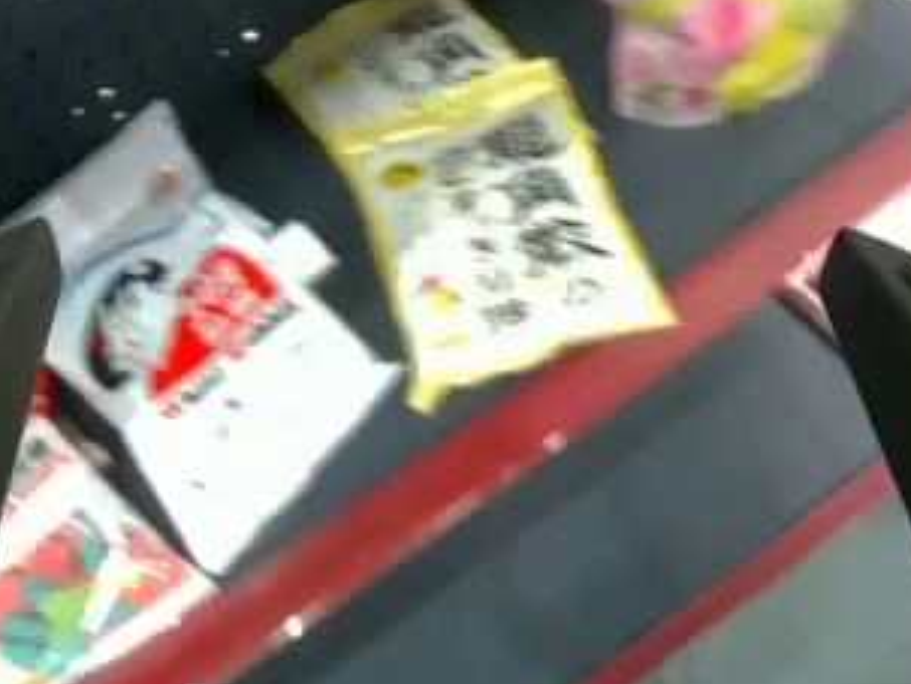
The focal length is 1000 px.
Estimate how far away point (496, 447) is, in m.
0.50
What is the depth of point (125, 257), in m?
0.53
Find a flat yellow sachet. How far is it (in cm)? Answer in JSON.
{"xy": [511, 224], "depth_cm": 52.3}
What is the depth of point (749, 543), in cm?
82.3
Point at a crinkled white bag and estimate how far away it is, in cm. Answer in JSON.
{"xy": [212, 332], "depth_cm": 50.9}
